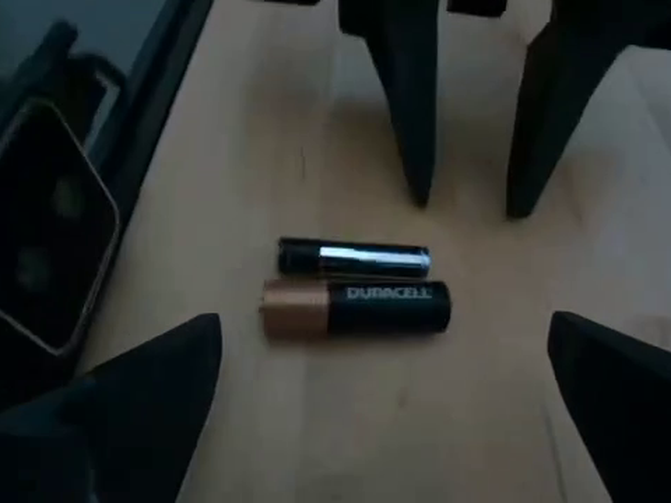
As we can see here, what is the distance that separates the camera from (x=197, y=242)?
13.8cm

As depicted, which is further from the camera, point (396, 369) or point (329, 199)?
point (329, 199)

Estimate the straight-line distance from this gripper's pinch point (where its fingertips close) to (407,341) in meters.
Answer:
0.02

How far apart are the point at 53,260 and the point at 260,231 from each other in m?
0.06

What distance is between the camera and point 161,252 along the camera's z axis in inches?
5.32

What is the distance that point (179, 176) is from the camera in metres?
0.15

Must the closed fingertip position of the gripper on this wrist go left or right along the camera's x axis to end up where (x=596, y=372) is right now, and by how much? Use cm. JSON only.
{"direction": "right", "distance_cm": 4.0}

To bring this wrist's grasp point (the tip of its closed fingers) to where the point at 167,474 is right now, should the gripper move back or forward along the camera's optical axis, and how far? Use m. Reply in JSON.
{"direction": "back", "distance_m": 0.027}

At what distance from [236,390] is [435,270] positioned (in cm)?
6.8

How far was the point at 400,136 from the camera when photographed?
0.14 m

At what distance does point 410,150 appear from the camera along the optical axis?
14.3cm

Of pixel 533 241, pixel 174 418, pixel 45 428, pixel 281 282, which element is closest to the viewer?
pixel 45 428

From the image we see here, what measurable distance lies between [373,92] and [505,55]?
73 millimetres

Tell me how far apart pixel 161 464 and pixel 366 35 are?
148mm

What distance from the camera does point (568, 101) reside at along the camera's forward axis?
0.14 meters

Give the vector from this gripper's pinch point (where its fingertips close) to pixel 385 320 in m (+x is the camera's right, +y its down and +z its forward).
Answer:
(0.002, -0.001, 0.009)

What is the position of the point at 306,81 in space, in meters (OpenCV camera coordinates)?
(-0.012, -0.070, 0.187)

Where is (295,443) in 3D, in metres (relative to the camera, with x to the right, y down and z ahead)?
(-0.010, 0.046, 0.108)

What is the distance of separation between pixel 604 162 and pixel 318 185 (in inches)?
4.42

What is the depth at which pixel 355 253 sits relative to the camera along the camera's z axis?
12.9 centimetres

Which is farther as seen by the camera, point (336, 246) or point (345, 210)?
point (345, 210)

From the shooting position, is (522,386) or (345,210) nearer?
(522,386)

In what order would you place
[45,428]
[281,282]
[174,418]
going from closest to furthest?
[45,428], [174,418], [281,282]

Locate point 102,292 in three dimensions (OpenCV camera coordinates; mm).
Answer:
(-65, 11, 126)

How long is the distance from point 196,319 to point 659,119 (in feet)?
0.68

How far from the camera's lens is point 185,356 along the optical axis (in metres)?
0.09

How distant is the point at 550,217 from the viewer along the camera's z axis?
0.16 metres
